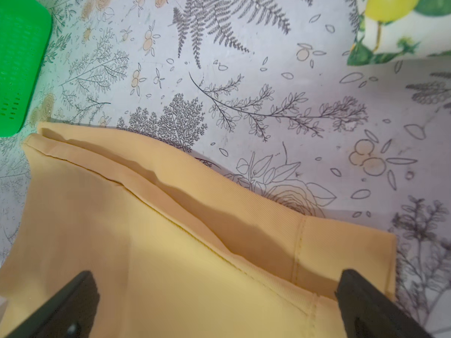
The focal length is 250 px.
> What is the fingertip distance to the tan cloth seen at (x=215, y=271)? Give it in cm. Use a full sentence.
Measured at the fingertips, my distance to the tan cloth seen at (x=215, y=271) is 6.2 centimeters.
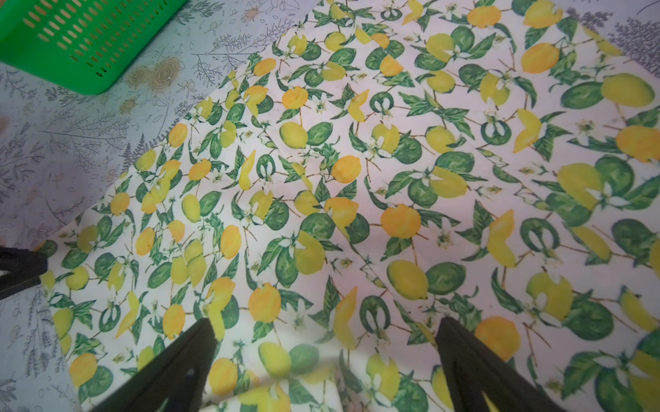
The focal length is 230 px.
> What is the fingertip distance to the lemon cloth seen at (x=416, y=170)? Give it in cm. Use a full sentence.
Measured at the fingertips, my distance to the lemon cloth seen at (x=416, y=170) is 12.7 centimeters.
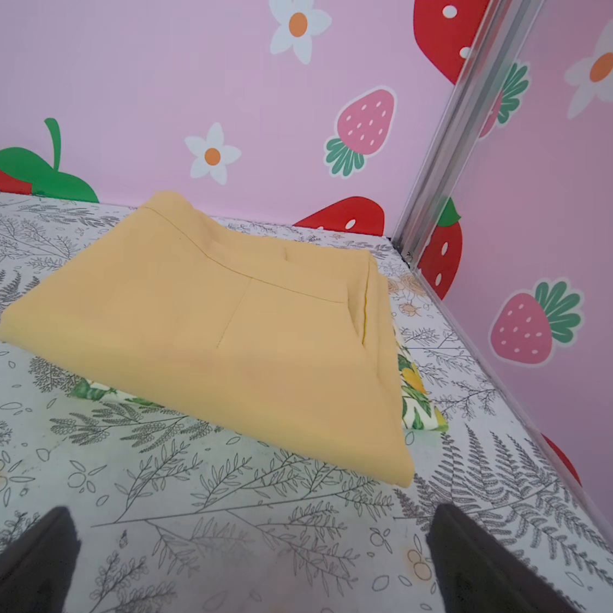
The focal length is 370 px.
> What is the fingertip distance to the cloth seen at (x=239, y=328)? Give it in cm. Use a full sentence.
Measured at the fingertips, my distance to the cloth seen at (x=239, y=328) is 15.1 centimeters.
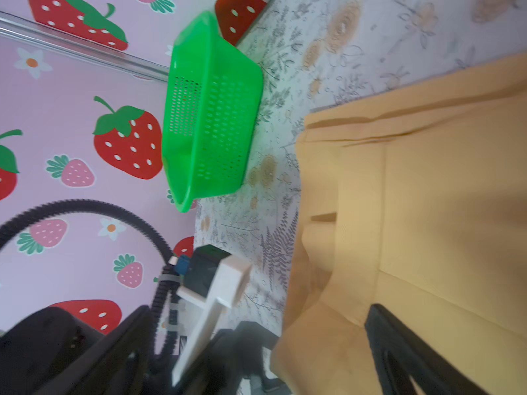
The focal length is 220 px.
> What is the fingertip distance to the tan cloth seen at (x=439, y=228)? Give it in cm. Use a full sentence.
Measured at the fingertips, my distance to the tan cloth seen at (x=439, y=228) is 11.4 centimeters.
